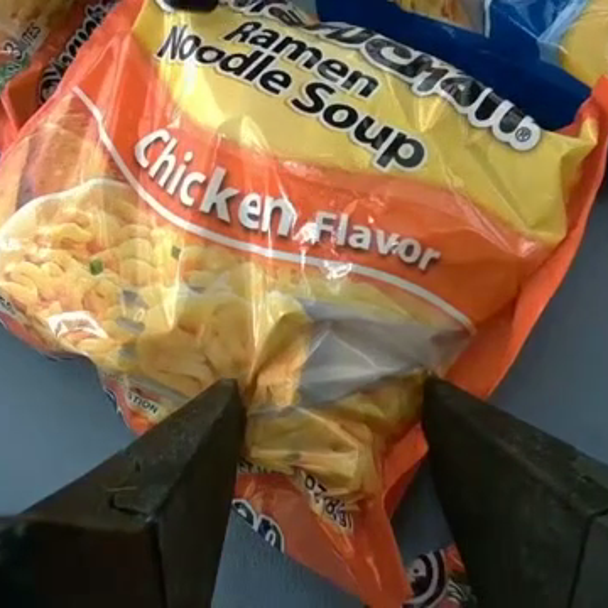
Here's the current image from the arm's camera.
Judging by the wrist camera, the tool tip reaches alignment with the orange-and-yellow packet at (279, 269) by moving up.
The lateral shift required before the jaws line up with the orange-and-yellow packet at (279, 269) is 1.1 cm to the left.
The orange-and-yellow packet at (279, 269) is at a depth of 9.8 cm.
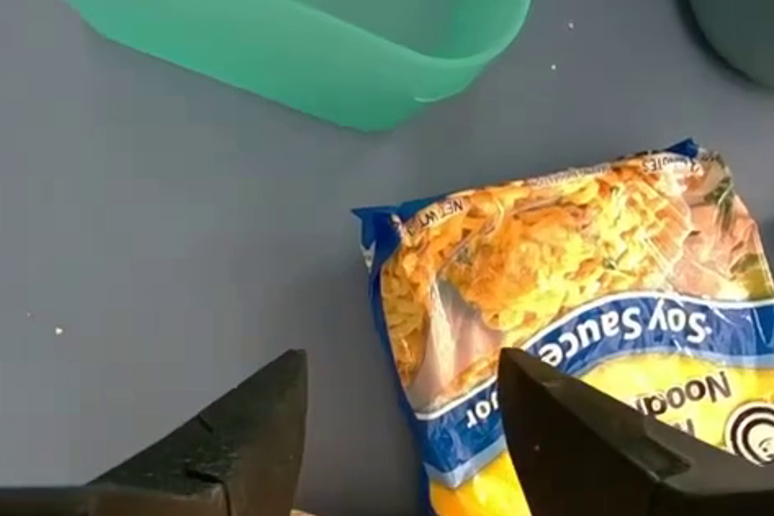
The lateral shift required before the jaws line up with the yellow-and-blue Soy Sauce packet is 5.3 cm to the right.
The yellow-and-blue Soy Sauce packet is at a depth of 14.9 cm.
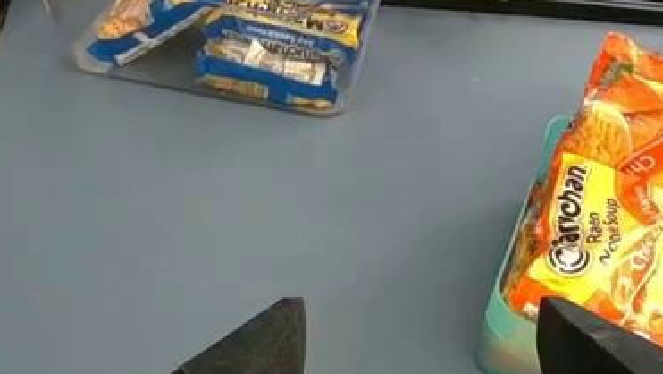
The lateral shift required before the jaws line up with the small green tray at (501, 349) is 5.3 cm to the right.
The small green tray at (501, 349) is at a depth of 30.5 cm.
